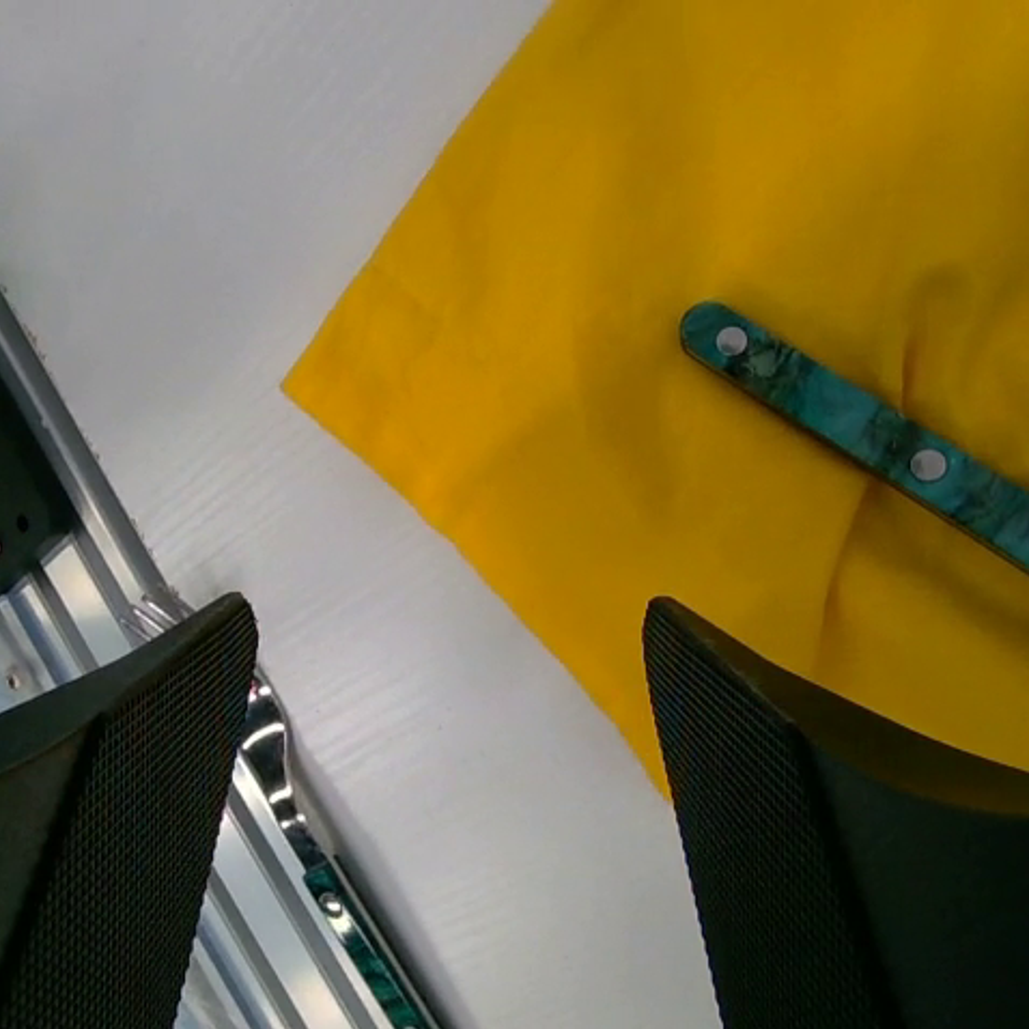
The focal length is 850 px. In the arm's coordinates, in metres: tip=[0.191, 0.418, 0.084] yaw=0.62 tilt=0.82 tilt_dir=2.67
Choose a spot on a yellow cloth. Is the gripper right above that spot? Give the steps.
Yellow cloth: pixel (903, 184)
Where the gripper would land: (562, 553)
Error right in the image ≈ 0.067 m
Error up in the image ≈ 0.080 m
Image right, in the arm's axes = (cos(yaw), sin(yaw)) = (cos(0.62), sin(0.62)) = (0.814, 0.581)
Image up, in the arm's axes = (-sin(yaw), cos(yaw)) = (-0.581, 0.814)
Move = error right * image right + error up * image up = 0.067 * (0.814, 0.581) + 0.080 * (-0.581, 0.814) = (0.008, 0.104) m
New position = tip + move = (0.191, 0.418) + (0.008, 0.104) = (0.199, 0.522) m
Distance to move = sqrt(0.008^2 + 0.104^2) = 0.104 m
Lined up (within 0.02 m)? 0.104 >= 0.02, so no
